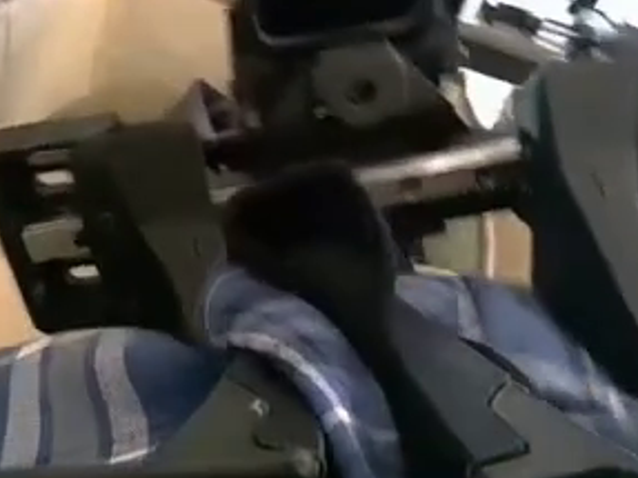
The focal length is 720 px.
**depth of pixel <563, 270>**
Close to 15.2 cm.

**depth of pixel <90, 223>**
Close to 15.7 cm.

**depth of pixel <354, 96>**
Close to 17.8 cm.

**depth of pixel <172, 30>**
Close to 52.3 cm.

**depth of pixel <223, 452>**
Close to 6.2 cm.

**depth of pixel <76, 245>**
Close to 16.1 cm.

